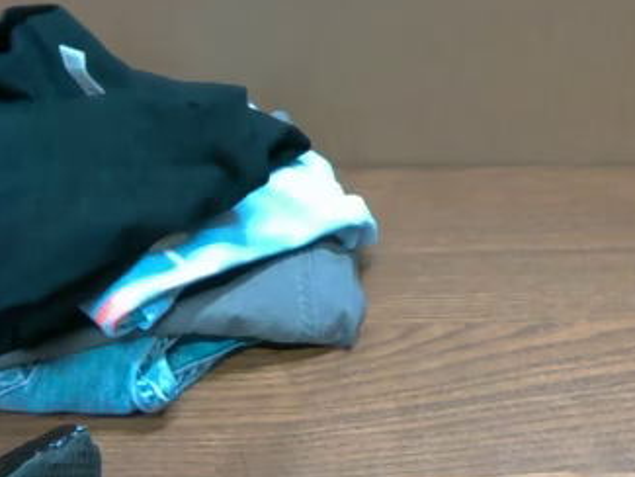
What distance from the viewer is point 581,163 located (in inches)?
23.65

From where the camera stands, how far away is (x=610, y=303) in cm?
40.4

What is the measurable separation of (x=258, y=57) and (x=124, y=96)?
0.24m

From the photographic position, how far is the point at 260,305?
364 mm

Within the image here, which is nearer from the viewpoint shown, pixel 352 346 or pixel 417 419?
pixel 417 419

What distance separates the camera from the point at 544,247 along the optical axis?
0.47 m

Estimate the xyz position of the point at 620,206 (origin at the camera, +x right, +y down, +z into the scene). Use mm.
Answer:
(264, -28, 522)

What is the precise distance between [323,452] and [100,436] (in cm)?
11.7

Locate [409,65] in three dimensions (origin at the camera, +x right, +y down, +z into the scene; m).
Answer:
(0.084, -0.156, 0.565)

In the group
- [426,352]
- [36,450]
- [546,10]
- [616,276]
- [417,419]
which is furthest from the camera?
[546,10]

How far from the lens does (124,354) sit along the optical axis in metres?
0.34

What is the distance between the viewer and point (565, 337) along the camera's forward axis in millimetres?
378

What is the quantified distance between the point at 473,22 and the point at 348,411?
1.184 ft

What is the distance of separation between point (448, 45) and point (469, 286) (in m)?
0.23

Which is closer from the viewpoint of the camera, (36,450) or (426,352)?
(36,450)

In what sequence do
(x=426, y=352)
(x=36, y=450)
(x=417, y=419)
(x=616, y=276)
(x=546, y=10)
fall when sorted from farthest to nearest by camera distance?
(x=546, y=10), (x=616, y=276), (x=426, y=352), (x=417, y=419), (x=36, y=450)

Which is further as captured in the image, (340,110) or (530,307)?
(340,110)

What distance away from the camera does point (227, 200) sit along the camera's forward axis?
0.34 meters

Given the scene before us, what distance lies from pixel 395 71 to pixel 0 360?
1.271ft

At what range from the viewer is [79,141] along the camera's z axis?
1.101ft

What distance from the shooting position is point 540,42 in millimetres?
540

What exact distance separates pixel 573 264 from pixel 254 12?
0.34m

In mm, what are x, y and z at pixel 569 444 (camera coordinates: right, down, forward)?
(127, 104, 305)
